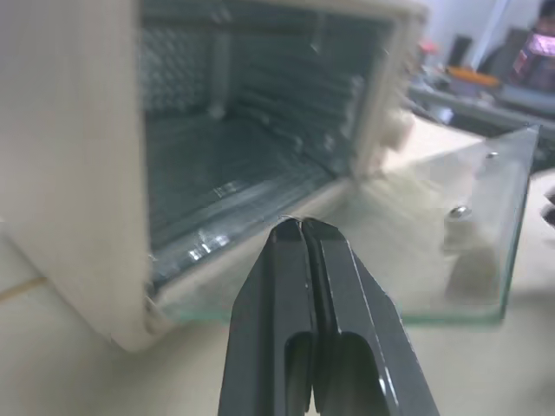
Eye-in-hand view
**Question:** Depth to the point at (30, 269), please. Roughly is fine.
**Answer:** 22cm

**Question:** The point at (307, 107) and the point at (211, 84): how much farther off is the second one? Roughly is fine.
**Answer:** 7cm

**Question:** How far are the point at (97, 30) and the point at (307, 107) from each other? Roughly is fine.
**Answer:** 28cm

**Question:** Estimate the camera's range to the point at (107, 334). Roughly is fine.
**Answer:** 18cm

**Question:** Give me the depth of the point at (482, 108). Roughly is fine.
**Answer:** 91cm

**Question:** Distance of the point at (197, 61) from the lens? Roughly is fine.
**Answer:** 40cm

